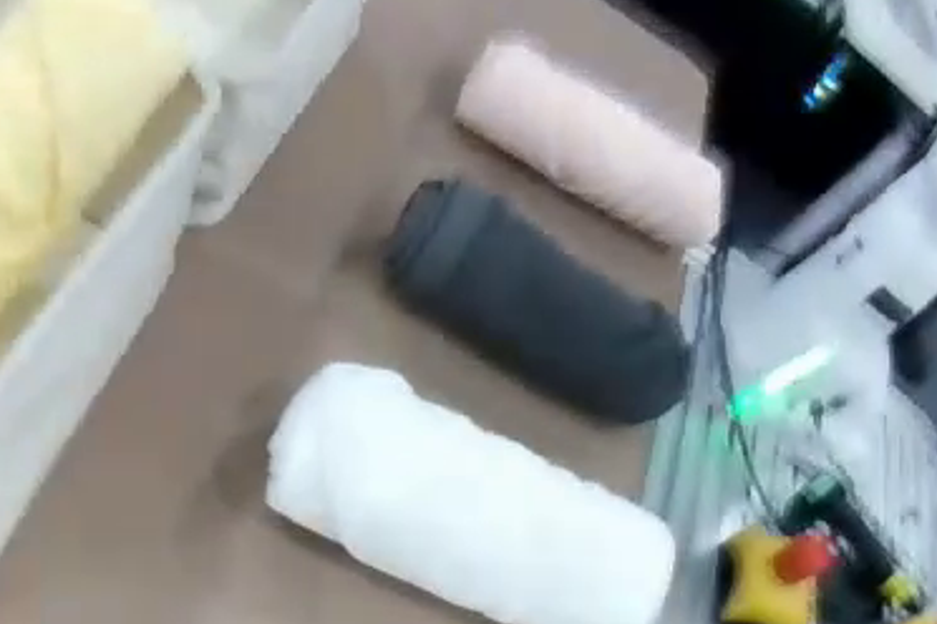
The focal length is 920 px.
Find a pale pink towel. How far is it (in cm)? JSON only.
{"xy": [522, 101], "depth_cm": 61.4}
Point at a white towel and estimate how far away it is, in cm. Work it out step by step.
Pixel: (426, 496)
Edges: (283, 415), (655, 618)
Size in pixels = √((655 - 283)² + (618 - 415)²) = 424 px
Actual size ≈ 21.2 cm
Distance = focal length · actual size / size in pixels = 920 · 21.2 / 424 = 46.0 cm
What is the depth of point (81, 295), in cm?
33.7
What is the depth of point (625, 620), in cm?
44.1
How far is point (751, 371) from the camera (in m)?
0.872
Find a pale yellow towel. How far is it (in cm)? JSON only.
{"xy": [51, 96], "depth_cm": 34.3}
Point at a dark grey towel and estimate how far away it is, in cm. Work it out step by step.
Pixel: (472, 265)
Edges: (402, 216), (676, 399)
Size in pixels = √((676 - 402)² + (399 - 216)²) = 329 px
Actual size ≈ 20.2 cm
Distance = focal length · actual size / size in pixels = 920 · 20.2 / 329 = 56.5 cm
